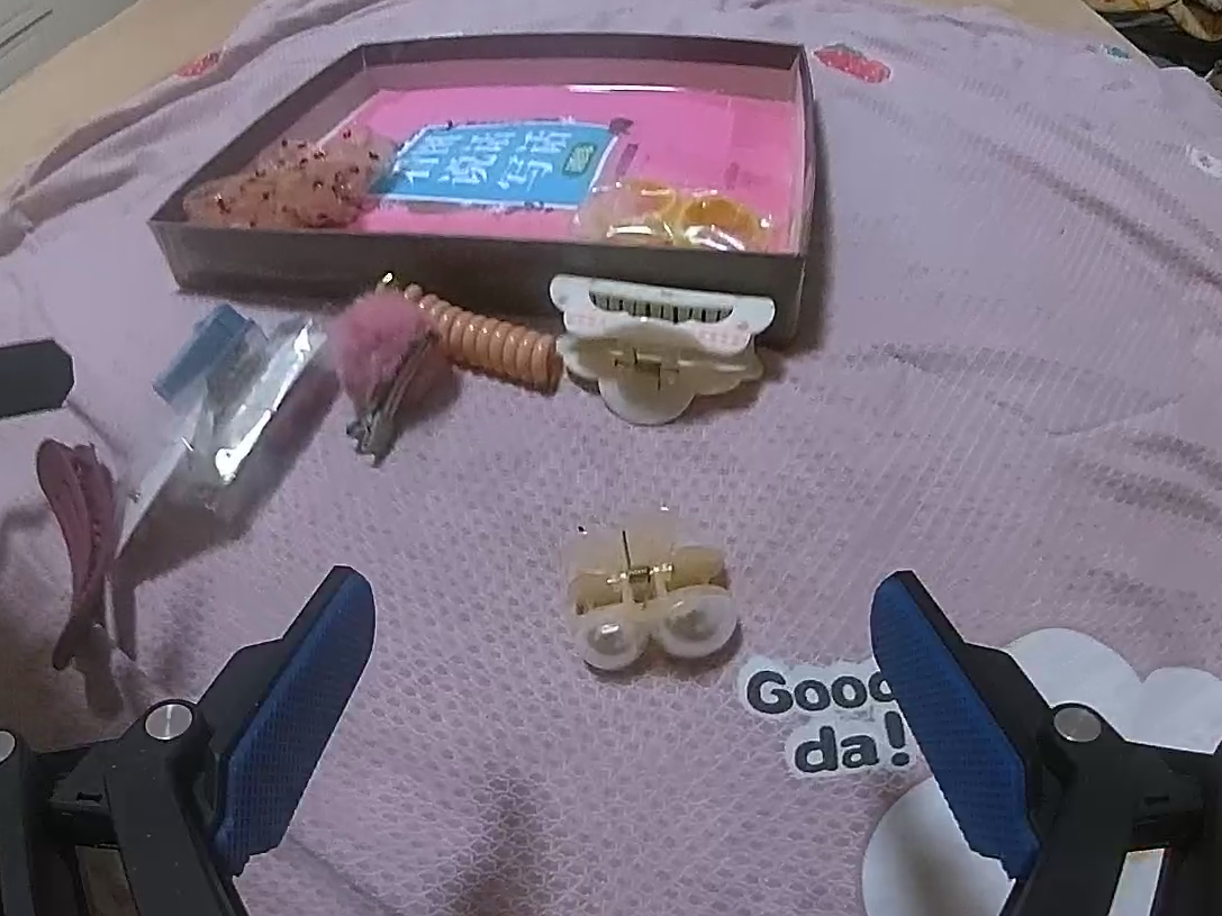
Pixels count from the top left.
Input: Hey, how wide's the white clip located at (657, 350)?
Output: ~4.6 cm
Input: Tell me the actual length of the white clip located at (657, 350).
Output: ~6.9 cm
Input: What is the distance between the camera and the white clip located at (657, 350)?
Output: ~21.7 cm
